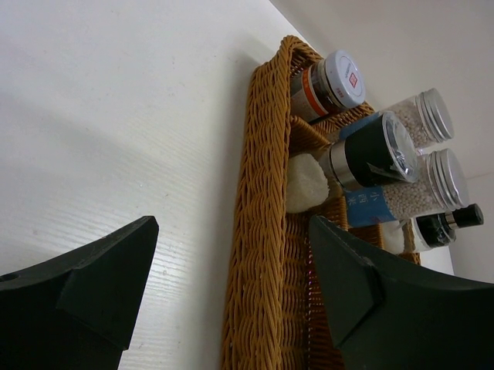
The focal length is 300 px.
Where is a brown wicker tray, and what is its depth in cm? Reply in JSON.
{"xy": [275, 325], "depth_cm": 20.3}
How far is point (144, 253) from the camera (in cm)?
13.3
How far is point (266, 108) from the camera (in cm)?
31.3
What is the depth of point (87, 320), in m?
0.086
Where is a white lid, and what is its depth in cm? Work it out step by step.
Location: (345, 79)
Edges: (332, 53), (358, 104)
Apparent size = √((358 - 332)² + (104 - 53)²) = 57 px
Actual size ≈ 5.8 cm
Distance = focal length × actual size / apparent size = 300 × 5.8 / 57 = 30.5 cm
